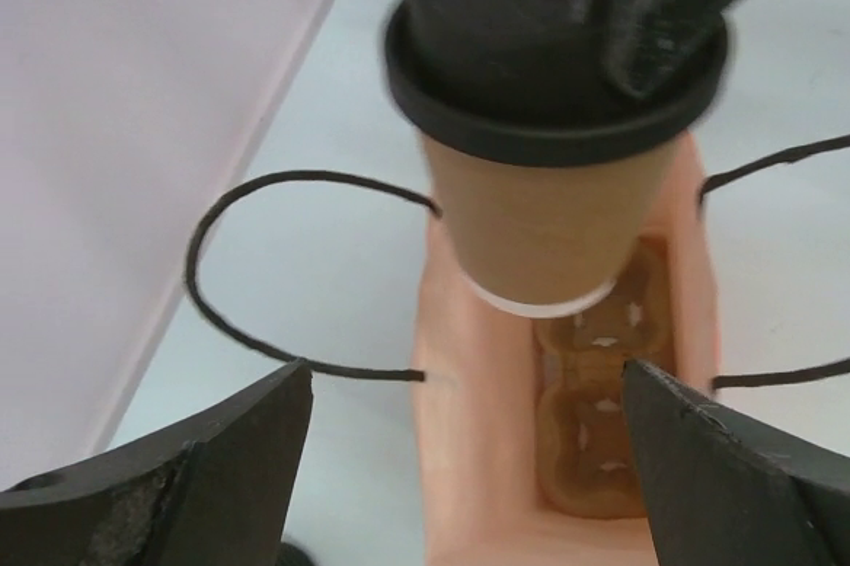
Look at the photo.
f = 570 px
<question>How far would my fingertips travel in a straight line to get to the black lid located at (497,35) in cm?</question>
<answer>roughly 8.1 centimetres</answer>
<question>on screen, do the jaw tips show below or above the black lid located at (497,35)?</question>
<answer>below</answer>
